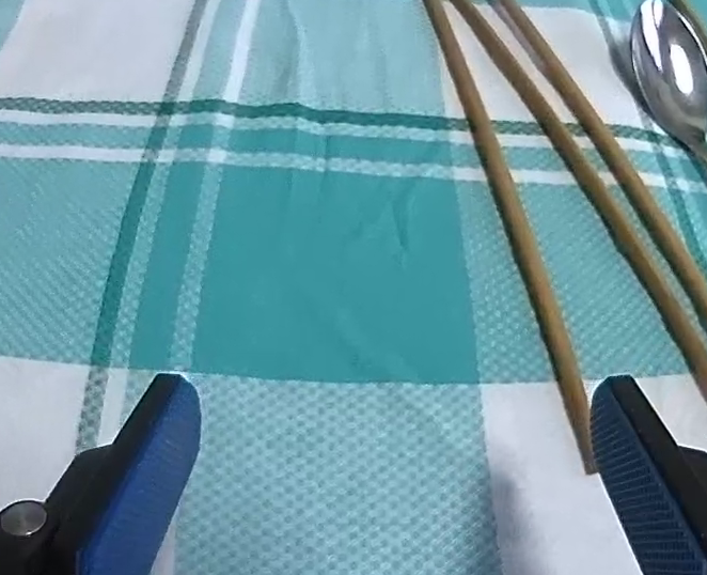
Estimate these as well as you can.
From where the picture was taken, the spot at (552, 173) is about 20.5 centimeters away.
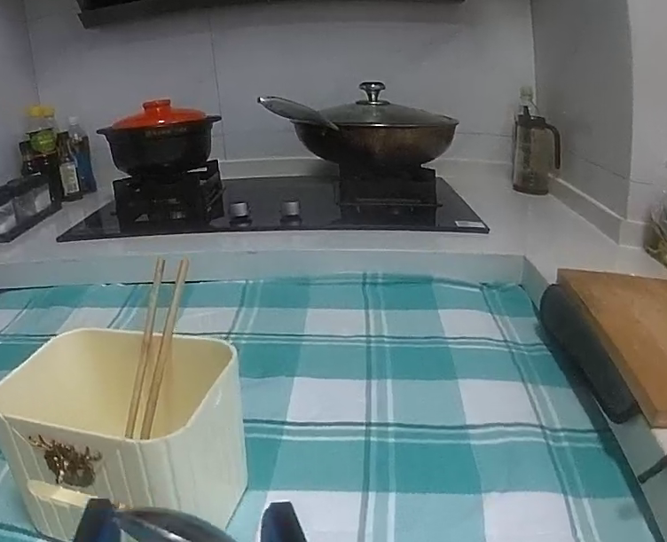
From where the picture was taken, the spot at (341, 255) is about 78.9 centimeters away.
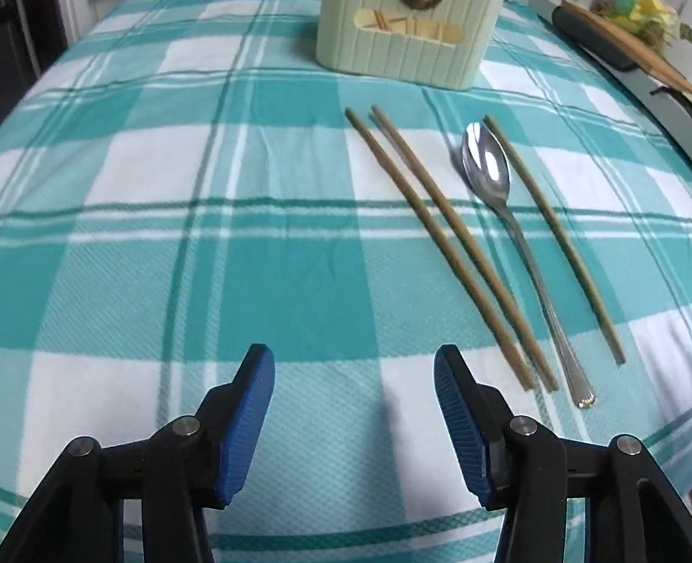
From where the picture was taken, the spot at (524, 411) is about 15.5 centimeters away.
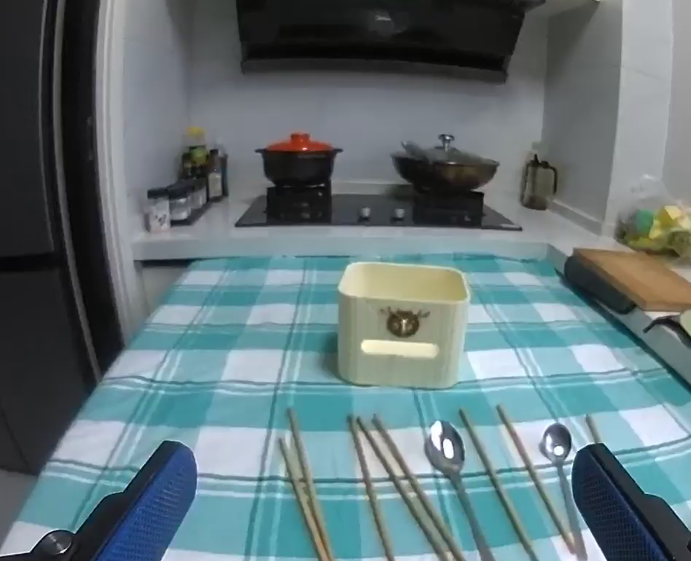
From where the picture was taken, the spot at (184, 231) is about 106.4 centimeters away.
